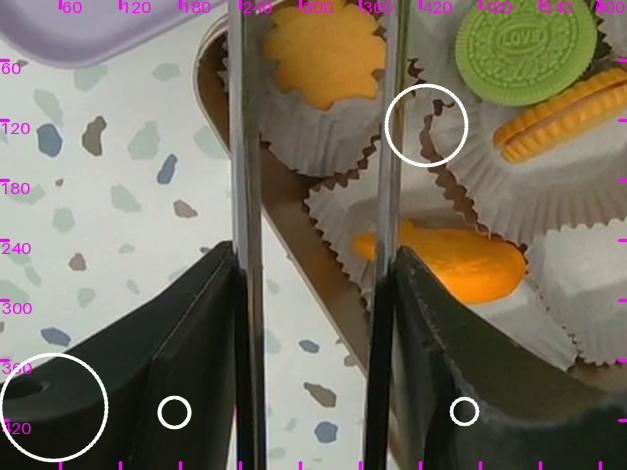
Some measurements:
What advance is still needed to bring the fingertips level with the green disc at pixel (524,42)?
3.1 in
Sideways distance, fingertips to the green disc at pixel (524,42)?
2.5 in right
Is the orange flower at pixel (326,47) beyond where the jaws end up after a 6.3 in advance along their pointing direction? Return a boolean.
False
